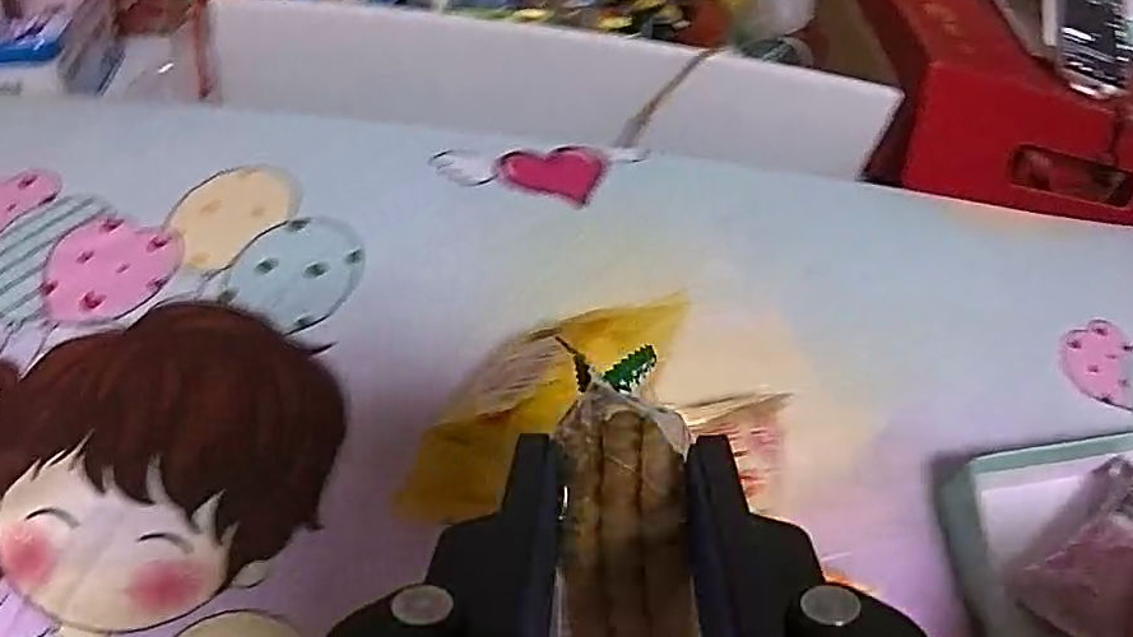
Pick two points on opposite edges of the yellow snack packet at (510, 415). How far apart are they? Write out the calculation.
Actual size ~ 12.0 cm
Opposite edges: (397, 508), (654, 299)
Apparent size = sqrt((654 - 397)**2 + (508 - 299)**2) = 331 px
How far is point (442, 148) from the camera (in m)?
0.385
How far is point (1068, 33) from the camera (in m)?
0.508
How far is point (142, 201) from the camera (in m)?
0.319
